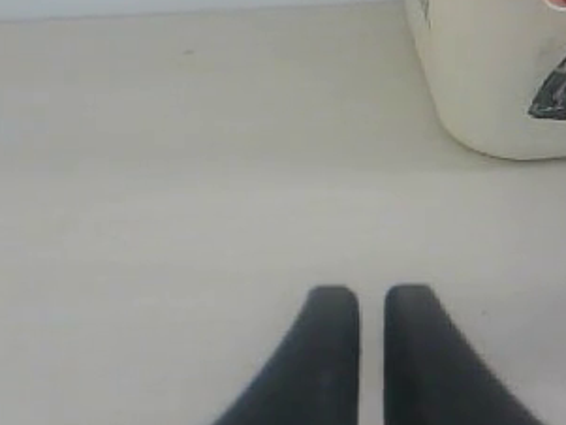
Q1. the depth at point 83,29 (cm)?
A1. ~68.1 cm

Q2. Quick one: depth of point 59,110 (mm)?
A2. ~582 mm

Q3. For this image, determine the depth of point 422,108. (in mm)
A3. ~549 mm

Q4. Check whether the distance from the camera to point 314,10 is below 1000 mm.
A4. yes

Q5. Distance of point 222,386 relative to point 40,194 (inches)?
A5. ~7.1 in

